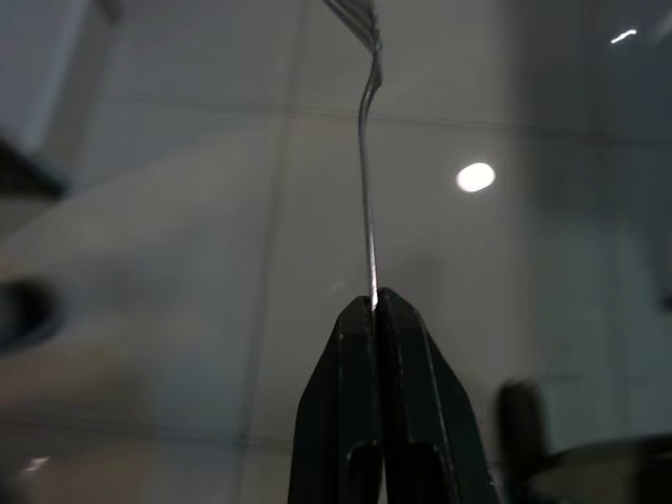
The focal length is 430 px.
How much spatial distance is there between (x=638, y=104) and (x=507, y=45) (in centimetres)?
29.5

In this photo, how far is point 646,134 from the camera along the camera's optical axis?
0.862 meters

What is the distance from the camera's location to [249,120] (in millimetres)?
835

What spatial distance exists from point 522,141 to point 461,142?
126 mm

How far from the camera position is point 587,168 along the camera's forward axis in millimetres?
838

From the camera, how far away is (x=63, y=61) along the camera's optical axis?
2.529 ft

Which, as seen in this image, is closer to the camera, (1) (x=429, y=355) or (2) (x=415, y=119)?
(1) (x=429, y=355)

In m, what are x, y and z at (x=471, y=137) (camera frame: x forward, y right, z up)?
(0.834, 0.260, 0.224)

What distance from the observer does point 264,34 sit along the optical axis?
2.946ft

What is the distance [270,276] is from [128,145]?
1.309 feet

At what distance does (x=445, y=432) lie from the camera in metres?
0.068

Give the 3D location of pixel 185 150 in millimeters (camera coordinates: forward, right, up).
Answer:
(823, -296, 195)

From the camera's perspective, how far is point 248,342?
68.2cm

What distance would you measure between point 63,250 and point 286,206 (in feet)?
1.406

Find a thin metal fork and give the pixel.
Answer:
(363, 158)

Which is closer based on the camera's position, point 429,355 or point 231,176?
point 429,355

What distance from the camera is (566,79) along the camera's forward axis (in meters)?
0.887

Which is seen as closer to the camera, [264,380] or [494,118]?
[264,380]
